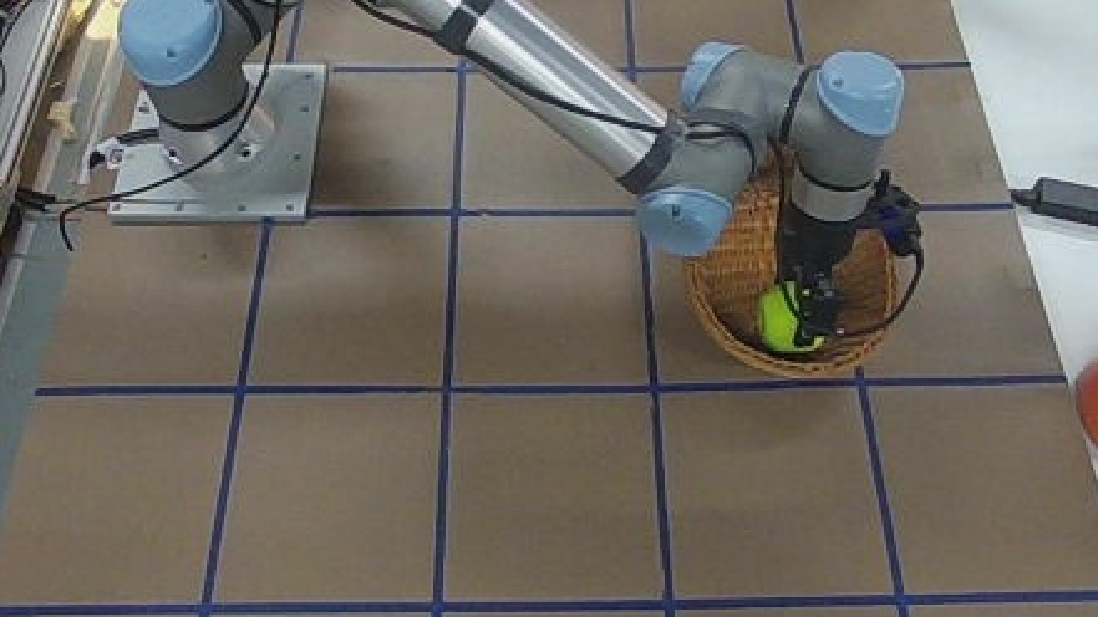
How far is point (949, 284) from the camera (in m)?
1.123
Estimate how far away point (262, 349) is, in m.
1.090
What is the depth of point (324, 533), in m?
0.984
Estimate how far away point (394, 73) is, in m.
1.301
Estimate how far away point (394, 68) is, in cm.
130.5
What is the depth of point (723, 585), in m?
0.954
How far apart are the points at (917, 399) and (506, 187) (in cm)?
56.4
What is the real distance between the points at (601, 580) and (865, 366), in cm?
39.1
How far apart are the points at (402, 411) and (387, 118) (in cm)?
42.8
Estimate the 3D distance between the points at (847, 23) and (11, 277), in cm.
184.1
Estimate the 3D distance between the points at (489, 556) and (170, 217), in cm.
59.6
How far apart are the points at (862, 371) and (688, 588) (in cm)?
32.6
